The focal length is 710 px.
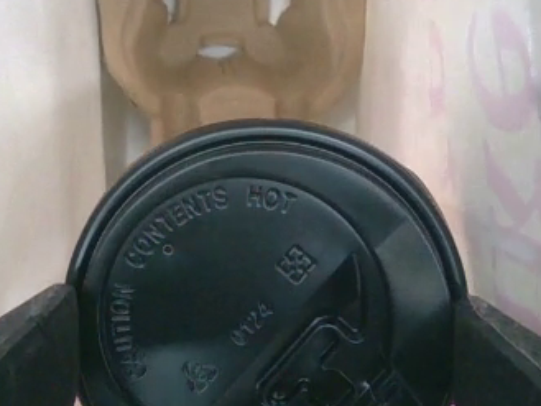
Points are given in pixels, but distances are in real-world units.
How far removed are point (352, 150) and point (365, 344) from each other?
0.038m

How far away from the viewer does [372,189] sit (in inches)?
5.43

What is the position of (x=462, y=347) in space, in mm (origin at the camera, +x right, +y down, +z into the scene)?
(36, 27, 131)

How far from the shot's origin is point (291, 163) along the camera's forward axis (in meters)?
0.139

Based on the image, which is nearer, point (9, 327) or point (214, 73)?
point (9, 327)

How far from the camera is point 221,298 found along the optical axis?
14.1 centimetres

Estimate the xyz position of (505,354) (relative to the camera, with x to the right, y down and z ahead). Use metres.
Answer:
(0.037, 0.024, 0.110)

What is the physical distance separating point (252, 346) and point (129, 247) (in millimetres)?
31

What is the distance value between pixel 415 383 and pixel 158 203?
0.061 meters

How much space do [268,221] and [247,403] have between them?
3.7 cm

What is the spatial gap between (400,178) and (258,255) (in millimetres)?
31

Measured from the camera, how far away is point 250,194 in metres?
0.139

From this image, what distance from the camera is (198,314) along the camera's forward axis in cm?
14.1

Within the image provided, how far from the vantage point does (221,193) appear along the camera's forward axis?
140 millimetres

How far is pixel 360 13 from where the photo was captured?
0.973ft

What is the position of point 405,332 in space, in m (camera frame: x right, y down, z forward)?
(0.026, 0.025, 0.137)

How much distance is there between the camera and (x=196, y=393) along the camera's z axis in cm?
14.1

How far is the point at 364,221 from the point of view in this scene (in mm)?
138
